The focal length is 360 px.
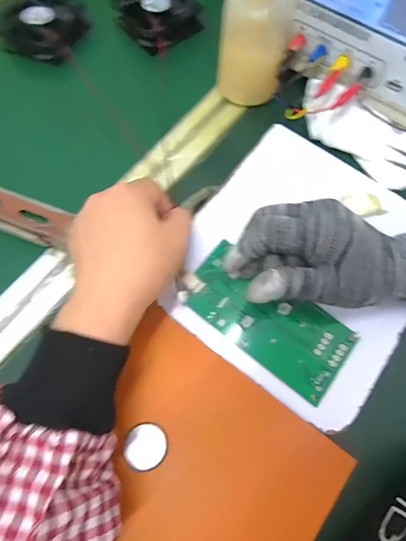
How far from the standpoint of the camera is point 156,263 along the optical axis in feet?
0.747

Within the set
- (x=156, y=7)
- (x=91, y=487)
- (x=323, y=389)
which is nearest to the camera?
(x=91, y=487)

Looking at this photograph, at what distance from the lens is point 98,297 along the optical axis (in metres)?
0.212

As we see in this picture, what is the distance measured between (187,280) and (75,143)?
0.361m

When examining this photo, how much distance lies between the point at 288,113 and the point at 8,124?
0.385 m

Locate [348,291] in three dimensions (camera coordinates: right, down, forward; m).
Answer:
(0.098, 0.014, 0.242)

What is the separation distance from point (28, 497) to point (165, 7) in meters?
0.468

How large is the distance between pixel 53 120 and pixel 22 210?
239 millimetres

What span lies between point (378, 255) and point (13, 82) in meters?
0.510

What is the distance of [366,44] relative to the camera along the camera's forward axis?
0.317 metres

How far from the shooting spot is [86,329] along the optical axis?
0.203m

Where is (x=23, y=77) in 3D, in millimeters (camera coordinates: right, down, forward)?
(-243, -263, 491)

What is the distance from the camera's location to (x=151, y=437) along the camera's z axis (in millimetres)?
258

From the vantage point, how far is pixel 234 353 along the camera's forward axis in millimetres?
281

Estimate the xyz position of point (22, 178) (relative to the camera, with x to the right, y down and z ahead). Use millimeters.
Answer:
(-252, -129, 512)

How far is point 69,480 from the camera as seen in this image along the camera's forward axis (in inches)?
7.55

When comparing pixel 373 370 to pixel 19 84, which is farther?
pixel 19 84

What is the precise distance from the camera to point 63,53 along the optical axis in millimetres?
397

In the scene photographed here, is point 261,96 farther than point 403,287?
Yes

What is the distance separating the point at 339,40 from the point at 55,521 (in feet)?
1.366

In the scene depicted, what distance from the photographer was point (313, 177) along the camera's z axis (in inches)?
12.91

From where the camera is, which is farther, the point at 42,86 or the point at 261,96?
the point at 42,86

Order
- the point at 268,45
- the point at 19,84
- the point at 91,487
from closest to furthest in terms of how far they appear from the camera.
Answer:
the point at 91,487 → the point at 268,45 → the point at 19,84
